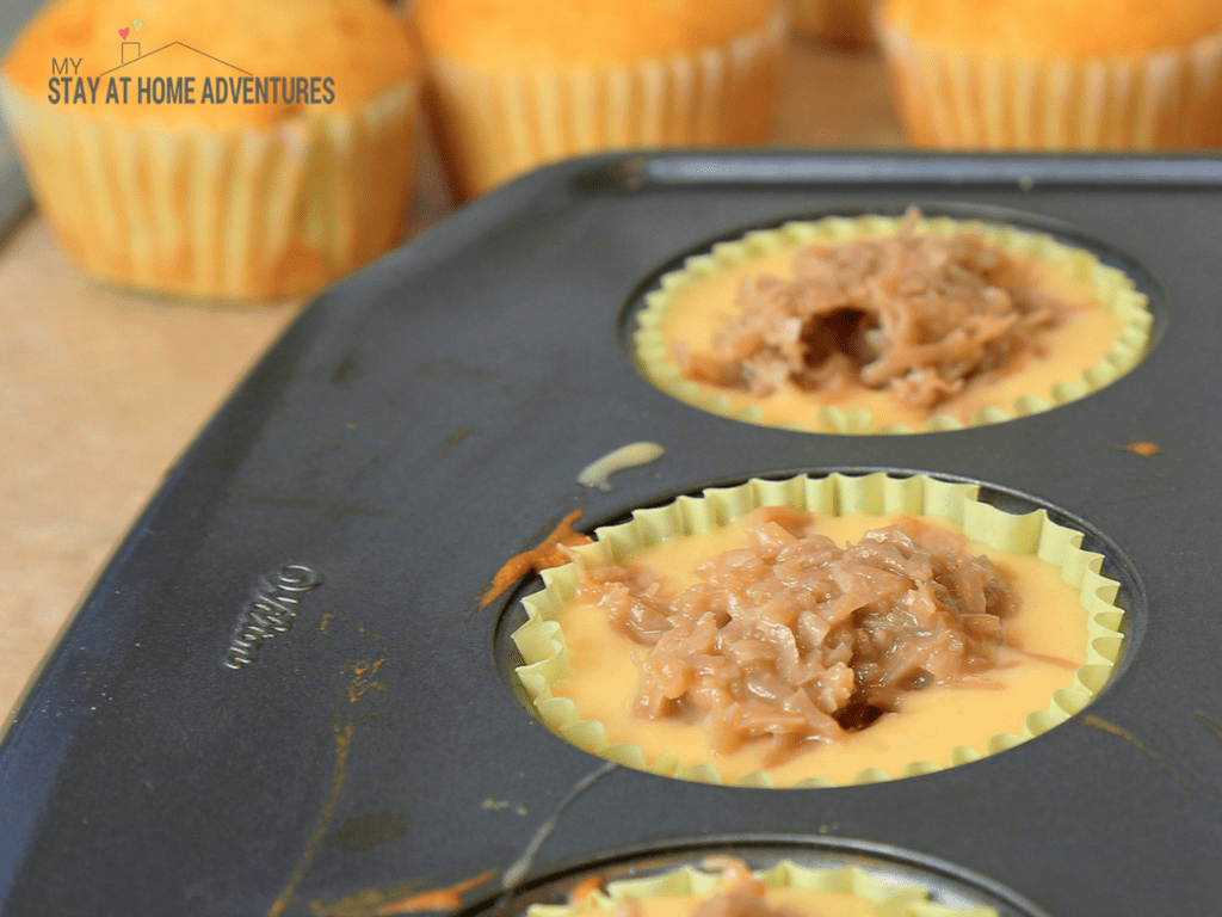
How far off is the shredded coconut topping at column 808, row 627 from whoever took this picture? 22.9 centimeters.
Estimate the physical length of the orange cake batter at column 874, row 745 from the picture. 5.9 centimeters.
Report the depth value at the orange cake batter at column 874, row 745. 22.2 centimeters.
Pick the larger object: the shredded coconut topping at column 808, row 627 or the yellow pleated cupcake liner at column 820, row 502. The yellow pleated cupcake liner.
